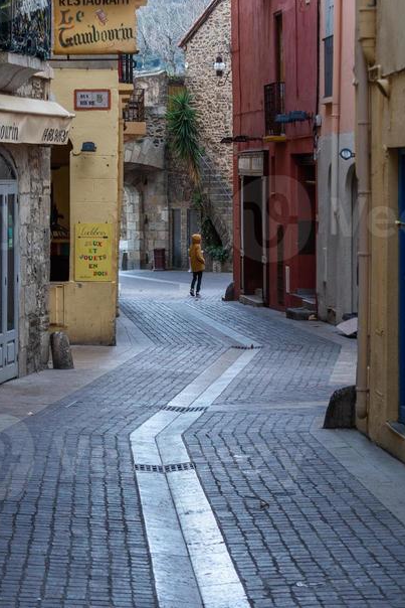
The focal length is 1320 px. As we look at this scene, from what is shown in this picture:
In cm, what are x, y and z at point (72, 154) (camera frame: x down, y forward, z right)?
(-246, 2158, -214)

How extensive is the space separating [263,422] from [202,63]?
1296 inches

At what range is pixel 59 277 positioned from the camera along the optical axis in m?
24.7

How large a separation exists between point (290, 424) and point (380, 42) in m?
3.79

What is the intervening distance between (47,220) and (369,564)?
1078cm

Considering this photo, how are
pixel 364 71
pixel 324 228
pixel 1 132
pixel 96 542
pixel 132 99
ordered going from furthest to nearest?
pixel 132 99, pixel 324 228, pixel 1 132, pixel 364 71, pixel 96 542

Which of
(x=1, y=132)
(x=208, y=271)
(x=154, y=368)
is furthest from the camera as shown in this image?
(x=208, y=271)

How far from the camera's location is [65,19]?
63.8 feet

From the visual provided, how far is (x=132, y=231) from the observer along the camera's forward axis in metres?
46.1

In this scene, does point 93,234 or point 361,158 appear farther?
point 93,234

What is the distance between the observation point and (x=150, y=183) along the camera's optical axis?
150 feet

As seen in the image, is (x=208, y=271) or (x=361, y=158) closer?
(x=361, y=158)

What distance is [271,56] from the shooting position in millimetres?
30224

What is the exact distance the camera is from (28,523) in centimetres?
849

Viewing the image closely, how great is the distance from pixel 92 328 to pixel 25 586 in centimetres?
1442

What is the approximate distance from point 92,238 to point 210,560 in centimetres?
1412

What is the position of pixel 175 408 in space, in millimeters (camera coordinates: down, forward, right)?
(1120, 14280, -294)

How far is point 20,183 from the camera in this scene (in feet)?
53.7

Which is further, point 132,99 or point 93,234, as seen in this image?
point 132,99

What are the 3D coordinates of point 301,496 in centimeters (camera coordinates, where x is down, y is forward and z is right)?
(137, 947, 71)

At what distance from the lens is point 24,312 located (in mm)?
16821

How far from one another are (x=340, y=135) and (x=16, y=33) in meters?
10.1

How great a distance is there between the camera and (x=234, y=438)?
39.6 feet
